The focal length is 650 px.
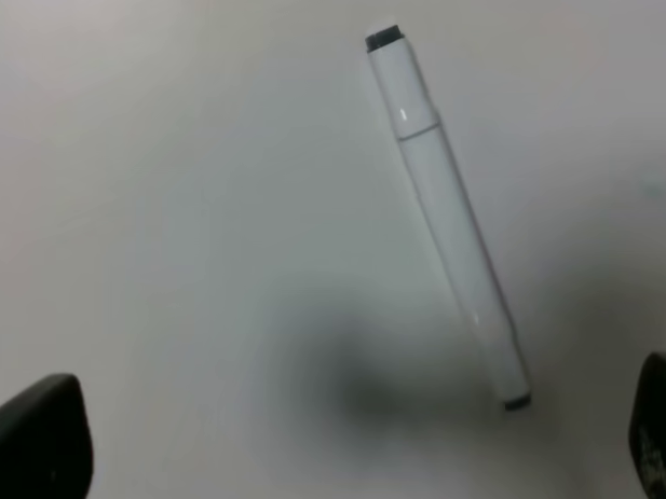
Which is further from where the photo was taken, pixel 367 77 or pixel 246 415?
pixel 246 415

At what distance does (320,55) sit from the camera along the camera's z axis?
249mm

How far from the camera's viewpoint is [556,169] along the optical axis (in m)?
0.263

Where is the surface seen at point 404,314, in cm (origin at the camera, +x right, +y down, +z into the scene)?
(3.0, 2.7, 27.4)

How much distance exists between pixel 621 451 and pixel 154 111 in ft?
0.800

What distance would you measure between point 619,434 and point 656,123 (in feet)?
0.440

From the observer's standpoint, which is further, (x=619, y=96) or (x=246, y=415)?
(x=246, y=415)

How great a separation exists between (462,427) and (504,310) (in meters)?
0.055

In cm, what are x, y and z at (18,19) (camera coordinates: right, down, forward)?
(-11.5, -8.4, 24.2)

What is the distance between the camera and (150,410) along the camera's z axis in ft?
0.914

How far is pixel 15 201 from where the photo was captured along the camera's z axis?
0.257 meters

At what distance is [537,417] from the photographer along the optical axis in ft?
0.942

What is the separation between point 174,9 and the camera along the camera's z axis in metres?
0.243

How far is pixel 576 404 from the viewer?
286 mm

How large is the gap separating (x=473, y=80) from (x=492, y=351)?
0.112 meters

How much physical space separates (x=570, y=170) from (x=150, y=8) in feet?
0.567

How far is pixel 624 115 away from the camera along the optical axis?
0.259 meters

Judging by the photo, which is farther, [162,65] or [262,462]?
[262,462]

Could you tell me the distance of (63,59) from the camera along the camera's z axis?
0.806 feet

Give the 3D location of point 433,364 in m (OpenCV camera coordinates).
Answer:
(0.043, 0.049, 0.280)

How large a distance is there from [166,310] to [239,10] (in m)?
0.121
